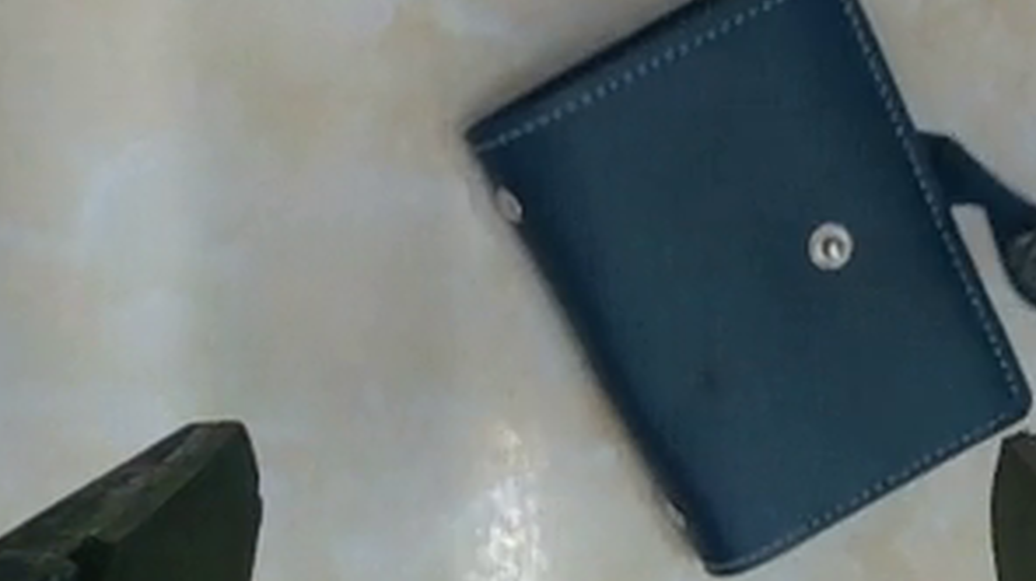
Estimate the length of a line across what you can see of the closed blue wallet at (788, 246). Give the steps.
Real span: about 10.8 cm
Edges: (659, 19), (920, 478)
Apparent span = sqrt((920 - 659)^2 + (478 - 19)^2) = 528 px
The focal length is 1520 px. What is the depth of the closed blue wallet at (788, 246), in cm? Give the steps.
Depth = focal length * real span / apparent span = 1520 * 10.8 / 528 = 31.1 cm
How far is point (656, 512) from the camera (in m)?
0.32
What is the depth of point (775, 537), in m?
0.31
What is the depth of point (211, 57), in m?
0.27
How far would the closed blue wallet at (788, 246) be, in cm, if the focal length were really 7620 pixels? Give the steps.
Depth = focal length * real span / apparent span = 7620 * 10.8 / 528 = 155.9 cm
